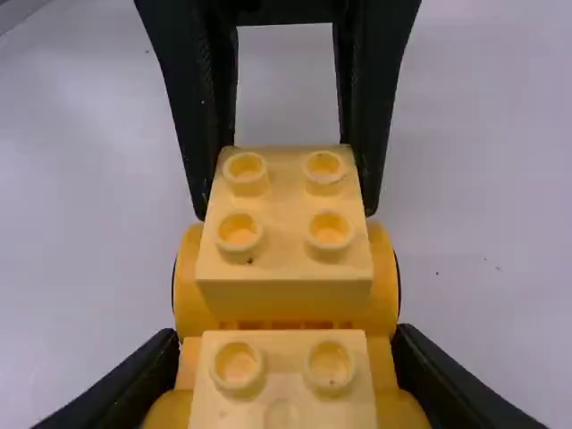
Which sits in front relative to the camera, pixel column 132, row 17 or the yellow studded plastic blocks near column 283, row 258?
the yellow studded plastic blocks near column 283, row 258
Which of these is closer to the viewer: pixel column 552, row 80 or pixel column 290, row 12?
pixel column 290, row 12
Which is further off, pixel column 100, row 302 or pixel column 153, row 154?
pixel column 153, row 154
Please tell me the depth of pixel column 164, row 144 as seen from the camera. (Unit: millimeters) No need to be exact.
180 mm
Depth of pixel column 299, row 170 from the viewer in millimeters? No need to be exact.
80 mm
